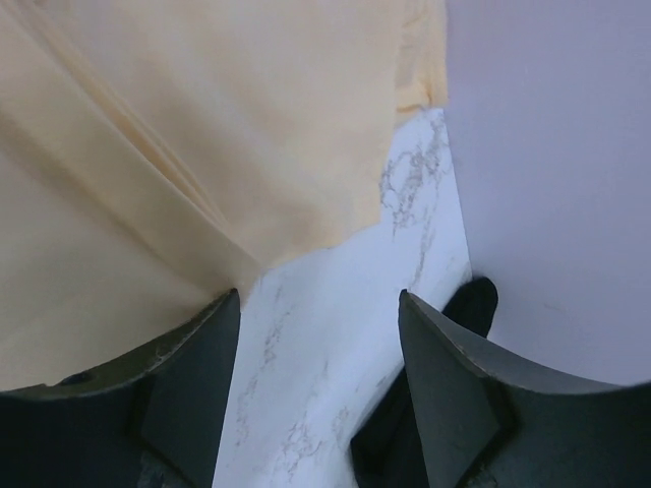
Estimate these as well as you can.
Going 2 in along the direction the fingers point: short of the shirt at column 203, row 122 still? yes
What's the left-right separation from the fingertips to the shirt at column 203, row 122, in inches? Count left as positive. 2.0
